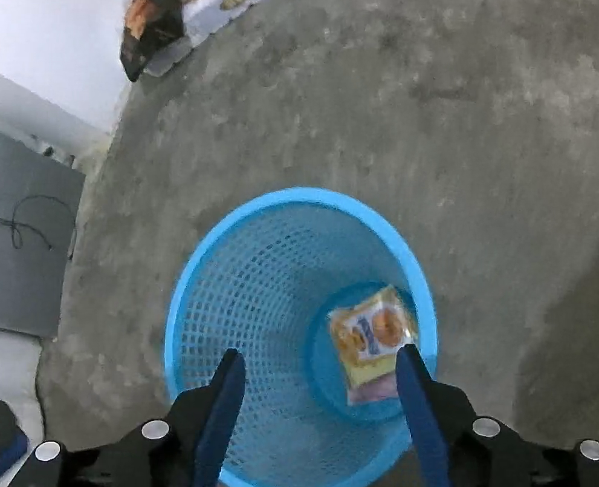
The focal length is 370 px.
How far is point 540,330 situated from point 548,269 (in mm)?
77

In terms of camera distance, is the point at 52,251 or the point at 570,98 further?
the point at 52,251

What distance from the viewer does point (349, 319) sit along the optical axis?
45.8 centimetres

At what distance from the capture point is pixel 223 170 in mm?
736

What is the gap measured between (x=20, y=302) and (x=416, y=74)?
1.17m

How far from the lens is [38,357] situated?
101.6 cm

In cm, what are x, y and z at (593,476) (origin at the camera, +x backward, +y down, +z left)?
(-5.0, 4.9, -6.3)

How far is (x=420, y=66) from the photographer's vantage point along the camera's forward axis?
566mm

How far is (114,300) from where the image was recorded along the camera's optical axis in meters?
0.83

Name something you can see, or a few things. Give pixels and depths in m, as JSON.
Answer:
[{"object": "dark grey cabinet", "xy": [8, 249], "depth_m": 0.864}]

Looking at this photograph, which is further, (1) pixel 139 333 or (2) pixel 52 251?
(2) pixel 52 251

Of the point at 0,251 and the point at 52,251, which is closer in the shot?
the point at 0,251

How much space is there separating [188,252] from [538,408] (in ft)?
2.14

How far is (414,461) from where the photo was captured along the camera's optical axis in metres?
0.41

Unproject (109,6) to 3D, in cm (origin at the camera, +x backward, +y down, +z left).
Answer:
(-106.8, -89.5, 72.1)

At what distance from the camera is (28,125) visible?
95.1 centimetres

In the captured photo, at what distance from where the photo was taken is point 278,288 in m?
0.46

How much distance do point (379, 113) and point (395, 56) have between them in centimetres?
13.0
